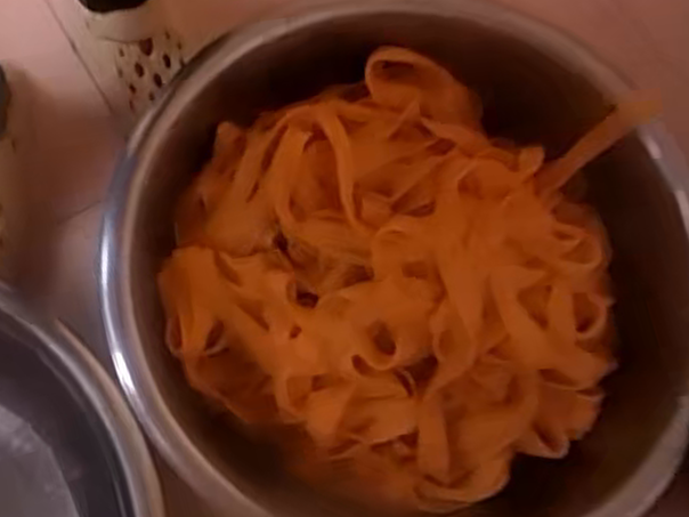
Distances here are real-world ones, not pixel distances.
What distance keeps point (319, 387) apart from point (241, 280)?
0.398 ft

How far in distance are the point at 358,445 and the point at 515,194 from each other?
27.3 centimetres

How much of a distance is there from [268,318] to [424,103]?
0.888 feet

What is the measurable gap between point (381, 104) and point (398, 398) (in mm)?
294

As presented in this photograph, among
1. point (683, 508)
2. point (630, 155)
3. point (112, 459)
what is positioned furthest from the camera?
point (630, 155)

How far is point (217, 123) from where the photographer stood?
0.892 metres

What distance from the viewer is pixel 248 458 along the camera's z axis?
0.848 metres

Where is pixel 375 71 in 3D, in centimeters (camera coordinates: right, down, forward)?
(3.0, -18.8, 89.5)

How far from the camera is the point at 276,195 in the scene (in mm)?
825

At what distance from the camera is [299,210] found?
0.822 metres

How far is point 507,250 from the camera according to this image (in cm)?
83.9

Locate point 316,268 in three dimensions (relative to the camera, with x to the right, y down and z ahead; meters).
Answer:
(-0.027, 0.009, 0.819)

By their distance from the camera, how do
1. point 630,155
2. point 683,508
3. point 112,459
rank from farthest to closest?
point 630,155 > point 683,508 > point 112,459

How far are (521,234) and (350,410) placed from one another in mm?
225

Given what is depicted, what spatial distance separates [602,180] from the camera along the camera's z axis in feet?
3.139

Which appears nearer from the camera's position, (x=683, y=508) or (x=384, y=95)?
(x=683, y=508)

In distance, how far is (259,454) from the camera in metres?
0.846

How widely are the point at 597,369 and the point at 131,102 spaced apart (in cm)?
52.6

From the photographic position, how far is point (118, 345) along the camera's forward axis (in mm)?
747

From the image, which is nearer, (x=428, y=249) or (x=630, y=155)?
(x=428, y=249)

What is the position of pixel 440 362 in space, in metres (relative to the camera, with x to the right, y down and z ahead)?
(0.083, 0.091, 0.815)

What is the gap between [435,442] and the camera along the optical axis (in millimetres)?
841

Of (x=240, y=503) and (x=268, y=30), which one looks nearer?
(x=240, y=503)
